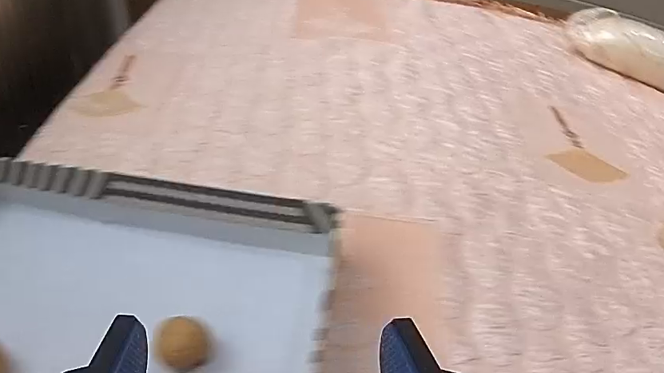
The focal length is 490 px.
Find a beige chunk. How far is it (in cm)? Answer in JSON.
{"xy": [180, 339], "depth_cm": 19.6}
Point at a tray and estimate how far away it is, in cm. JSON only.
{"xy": [29, 253], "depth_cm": 25.6}
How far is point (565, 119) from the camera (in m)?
0.363
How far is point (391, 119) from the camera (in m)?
0.353
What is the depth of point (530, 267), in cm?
24.8
